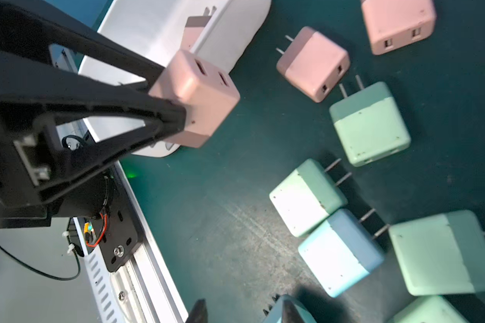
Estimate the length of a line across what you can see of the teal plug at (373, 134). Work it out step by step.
Physical size ≈ 4.8 cm
Opposite edges: (355, 93), (383, 157)
Size in the image = √((383 − 355)² + (157 − 93)²) = 70 px
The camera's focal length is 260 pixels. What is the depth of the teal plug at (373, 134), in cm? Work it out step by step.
Depth = focal length × physical size ÷ size in the image = 260 × 4.8 ÷ 70 = 17.8 cm
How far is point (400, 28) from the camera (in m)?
0.185
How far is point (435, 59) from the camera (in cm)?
19.0
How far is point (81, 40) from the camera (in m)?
0.123
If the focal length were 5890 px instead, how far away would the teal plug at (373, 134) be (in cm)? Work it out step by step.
Depth = focal length × physical size ÷ size in the image = 5890 × 4.8 ÷ 70 = 403.9 cm
